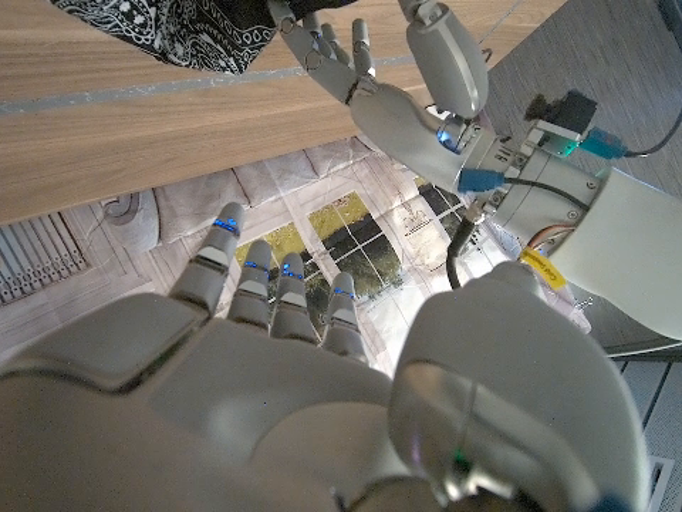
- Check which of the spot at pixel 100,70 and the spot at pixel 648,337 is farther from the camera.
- The spot at pixel 648,337 is farther.
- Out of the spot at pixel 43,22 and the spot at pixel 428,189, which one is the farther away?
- The more distant is the spot at pixel 428,189.
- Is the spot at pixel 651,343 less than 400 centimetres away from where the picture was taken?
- Yes.
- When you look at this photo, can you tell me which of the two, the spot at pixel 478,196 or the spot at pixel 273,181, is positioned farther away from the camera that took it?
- The spot at pixel 273,181 is the more distant one.
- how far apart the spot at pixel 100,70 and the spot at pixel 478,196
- Around 40.1 centimetres.
